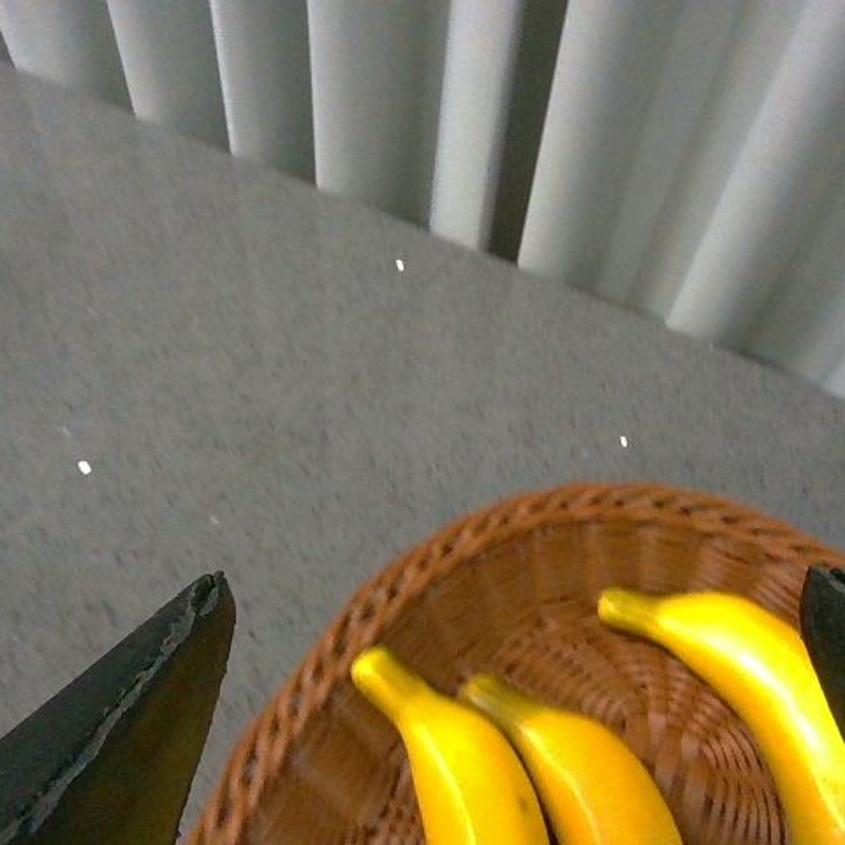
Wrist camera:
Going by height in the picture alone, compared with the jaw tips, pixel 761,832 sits lower.
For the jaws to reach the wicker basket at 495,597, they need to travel 1.5 centimetres to the right, 13.7 centimetres down and 14.3 centimetres forward.
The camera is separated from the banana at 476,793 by 22.6 centimetres.
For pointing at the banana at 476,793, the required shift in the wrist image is down.
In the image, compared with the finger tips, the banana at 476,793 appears lower.
